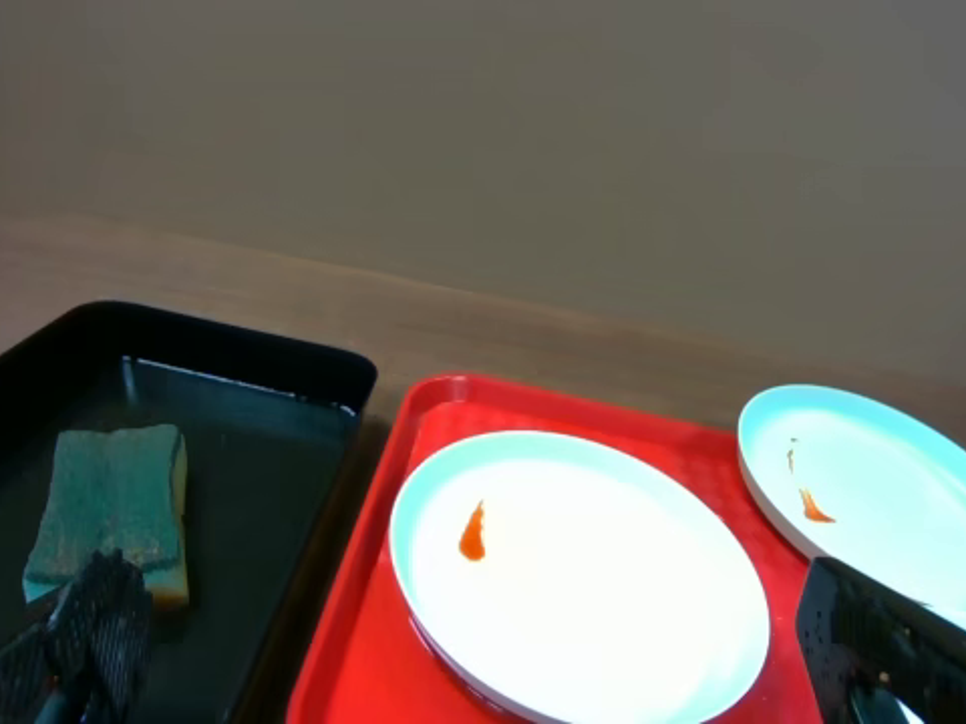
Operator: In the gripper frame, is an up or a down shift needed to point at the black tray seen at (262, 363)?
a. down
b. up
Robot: a
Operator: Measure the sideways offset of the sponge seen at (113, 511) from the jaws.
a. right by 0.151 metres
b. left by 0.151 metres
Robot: b
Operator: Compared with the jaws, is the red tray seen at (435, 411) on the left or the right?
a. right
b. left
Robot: b
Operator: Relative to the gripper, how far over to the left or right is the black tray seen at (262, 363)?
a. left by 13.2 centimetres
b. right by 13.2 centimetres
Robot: a
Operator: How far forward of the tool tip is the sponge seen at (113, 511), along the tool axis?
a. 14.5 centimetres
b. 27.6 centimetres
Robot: a
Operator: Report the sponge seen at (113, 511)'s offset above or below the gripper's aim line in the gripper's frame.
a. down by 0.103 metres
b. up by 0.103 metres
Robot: a
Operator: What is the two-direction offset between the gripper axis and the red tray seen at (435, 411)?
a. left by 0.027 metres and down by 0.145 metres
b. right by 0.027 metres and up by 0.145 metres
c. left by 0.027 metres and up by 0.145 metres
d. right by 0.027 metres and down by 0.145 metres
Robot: a
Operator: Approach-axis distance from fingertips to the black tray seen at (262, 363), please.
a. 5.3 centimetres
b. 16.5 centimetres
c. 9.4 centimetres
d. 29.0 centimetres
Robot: d
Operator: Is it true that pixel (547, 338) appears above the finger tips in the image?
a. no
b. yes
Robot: b
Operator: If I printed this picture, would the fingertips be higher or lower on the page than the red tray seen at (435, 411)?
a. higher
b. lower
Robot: b
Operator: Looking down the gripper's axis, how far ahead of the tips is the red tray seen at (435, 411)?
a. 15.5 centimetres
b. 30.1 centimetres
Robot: b
